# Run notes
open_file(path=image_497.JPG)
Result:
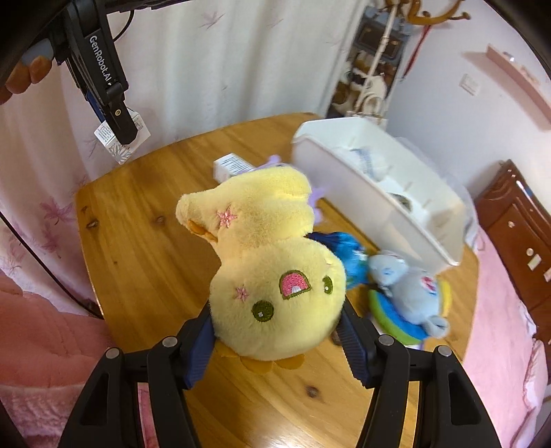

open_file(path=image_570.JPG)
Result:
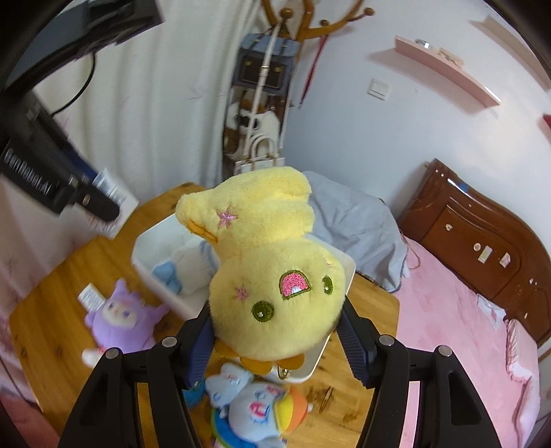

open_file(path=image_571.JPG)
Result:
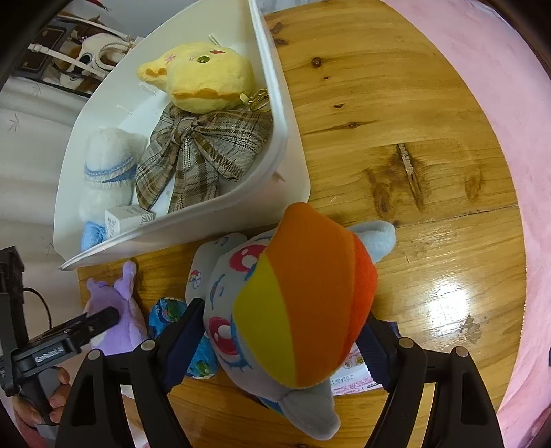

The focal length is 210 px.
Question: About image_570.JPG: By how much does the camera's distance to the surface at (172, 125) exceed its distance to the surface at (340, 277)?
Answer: 371 mm.

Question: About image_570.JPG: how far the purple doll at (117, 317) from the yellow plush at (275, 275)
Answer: 253 mm.

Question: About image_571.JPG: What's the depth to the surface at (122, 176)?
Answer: 179 mm.

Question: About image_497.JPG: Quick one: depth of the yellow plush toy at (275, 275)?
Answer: 88 mm.

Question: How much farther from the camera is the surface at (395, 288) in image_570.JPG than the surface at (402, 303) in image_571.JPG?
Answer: 460 mm.

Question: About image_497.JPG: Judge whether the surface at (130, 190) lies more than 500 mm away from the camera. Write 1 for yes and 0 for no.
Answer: 0

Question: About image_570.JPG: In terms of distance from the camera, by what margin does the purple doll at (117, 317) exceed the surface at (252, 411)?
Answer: 38 mm.

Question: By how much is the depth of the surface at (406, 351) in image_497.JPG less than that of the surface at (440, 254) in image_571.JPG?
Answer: 50 mm.

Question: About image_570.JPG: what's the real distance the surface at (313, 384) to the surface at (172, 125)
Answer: 663 mm.

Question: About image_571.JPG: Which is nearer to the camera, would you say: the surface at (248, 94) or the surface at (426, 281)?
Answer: The surface at (426, 281).

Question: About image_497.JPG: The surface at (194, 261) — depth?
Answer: 249 mm.

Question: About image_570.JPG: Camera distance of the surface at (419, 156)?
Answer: 729 mm.

